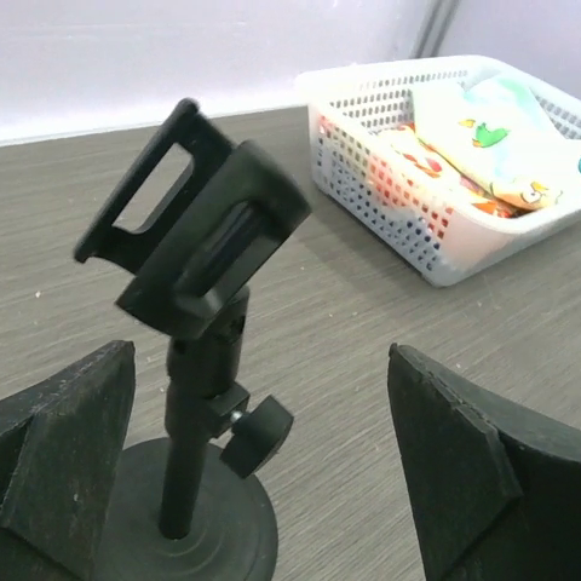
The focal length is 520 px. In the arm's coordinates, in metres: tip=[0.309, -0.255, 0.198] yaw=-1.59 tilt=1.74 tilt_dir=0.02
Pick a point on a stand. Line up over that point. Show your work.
Stand: at (189, 529)
Spot straight below the gripper: (260, 356)
Gap right in the image ≈ -0.011 m
Gap up in the image ≈ 0.021 m (measured parallel to the ground, though from here the point appears below the landing spot)
Image right, in the arm's axes = (cos(yaw), sin(yaw)) = (cos(-1.59), sin(-1.59)) = (-0.019, -1.000)
Image up, in the arm's axes = (-sin(yaw), cos(yaw)) = (1.000, -0.019)
Move = gap right × image right + gap up × image up = -0.011 × (-0.019, -1.000) + 0.021 × (1.000, -0.019) = (0.021, 0.011) m
New position = tip + move = (0.309, -0.255) + (0.021, 0.011) = (0.330, -0.244) m
Length of the move = √(0.021² + 0.011²) = 0.024 m
Lined up already (within 0.02 m)? 0.024 ≥ 0.02, so no
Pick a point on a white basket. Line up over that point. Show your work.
White basket: at (446, 236)
Spot straight below the gripper: (260, 356)
Gap right in the image ≈ 0.165 m
Gap up in the image ≈ 0.251 m
Image right, in the arm's axes = (cos(yaw), sin(yaw)) = (cos(-1.59), sin(-1.59)) = (-0.019, -1.000)
Image up, in the arm's axes = (-sin(yaw), cos(yaw)) = (1.000, -0.019)
Move = gap right × image right + gap up × image up = 0.165 × (-0.019, -1.000) + 0.251 × (1.000, -0.019) = (0.248, -0.170) m
New position = tip + move = (0.309, -0.255) + (0.248, -0.170) = (0.557, -0.425) m
Length of the move = √(0.248² + (-0.170)²) = 0.301 m
Lined up already (within 0.02 m)? 0.301 ≥ 0.02, so no
